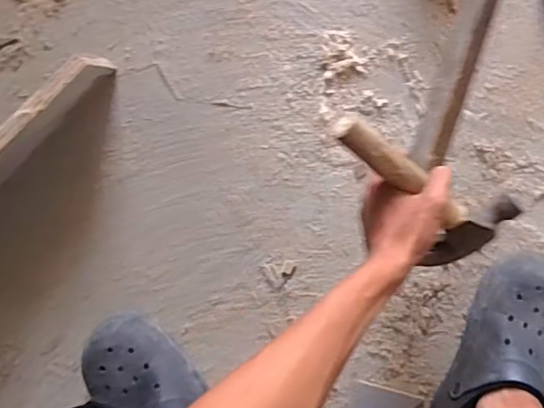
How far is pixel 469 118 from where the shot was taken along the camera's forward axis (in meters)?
0.674

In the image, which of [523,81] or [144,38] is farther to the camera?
[144,38]

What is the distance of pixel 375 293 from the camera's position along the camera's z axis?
0.470 metres

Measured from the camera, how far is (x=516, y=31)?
659 mm

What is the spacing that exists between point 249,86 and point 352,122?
11.49 inches

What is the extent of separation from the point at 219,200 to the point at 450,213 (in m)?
0.315

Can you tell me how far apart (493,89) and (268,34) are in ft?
0.965

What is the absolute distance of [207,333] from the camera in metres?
0.752

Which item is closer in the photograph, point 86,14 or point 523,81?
point 523,81

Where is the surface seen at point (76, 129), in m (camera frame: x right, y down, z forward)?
(-0.242, -0.098, 0.775)

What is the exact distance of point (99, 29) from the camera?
779 millimetres

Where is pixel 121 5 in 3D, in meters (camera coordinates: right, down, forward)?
(-0.191, -0.262, 0.770)

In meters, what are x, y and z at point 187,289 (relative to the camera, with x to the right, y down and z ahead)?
(-0.099, 0.105, 0.759)

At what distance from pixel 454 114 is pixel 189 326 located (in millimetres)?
426

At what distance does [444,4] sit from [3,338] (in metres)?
0.698

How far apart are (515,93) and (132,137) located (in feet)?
1.612

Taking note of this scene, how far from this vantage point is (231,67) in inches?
29.04

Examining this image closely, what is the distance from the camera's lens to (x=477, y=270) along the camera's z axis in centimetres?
68.6

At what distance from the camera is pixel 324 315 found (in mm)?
445

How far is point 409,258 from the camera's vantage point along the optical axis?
49.1 centimetres
